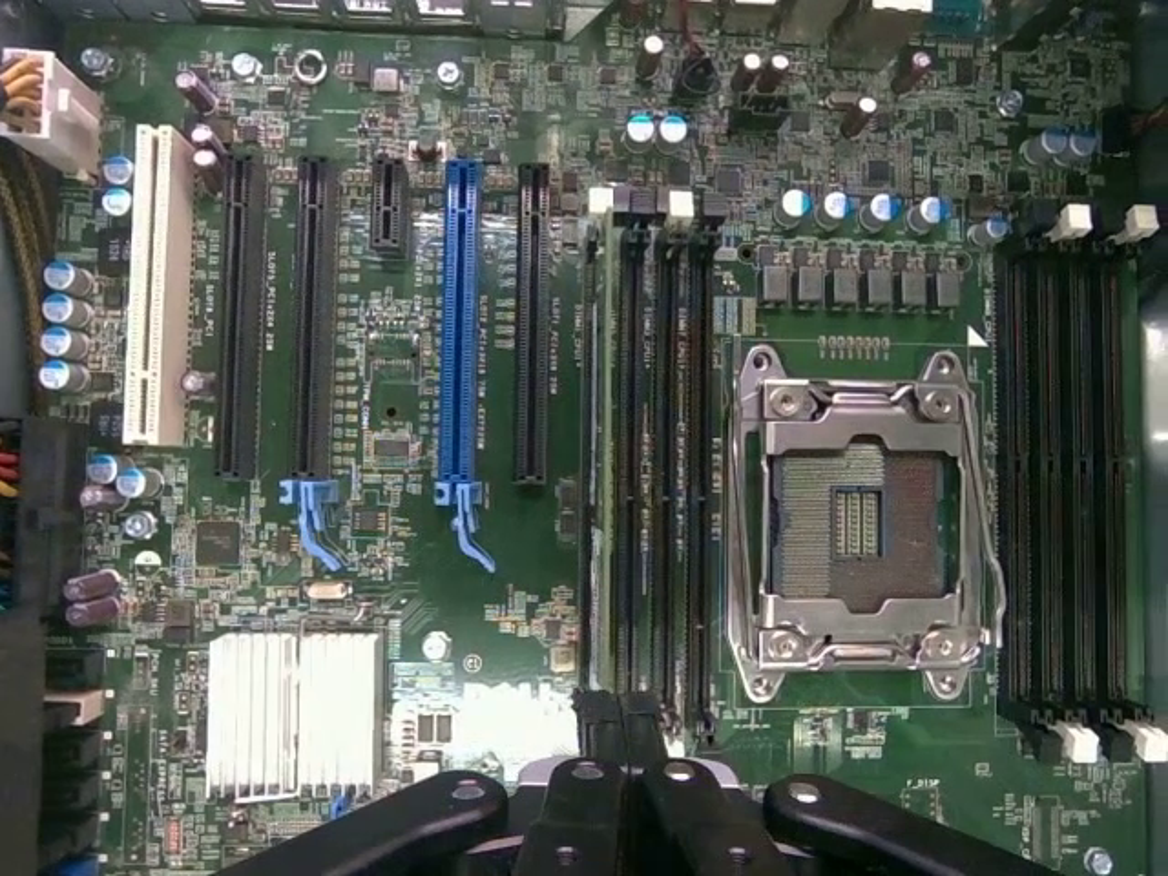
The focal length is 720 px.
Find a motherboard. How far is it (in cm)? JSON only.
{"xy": [517, 375], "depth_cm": 20.7}
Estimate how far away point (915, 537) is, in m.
0.211
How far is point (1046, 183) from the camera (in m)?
0.221
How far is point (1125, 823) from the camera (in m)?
0.214
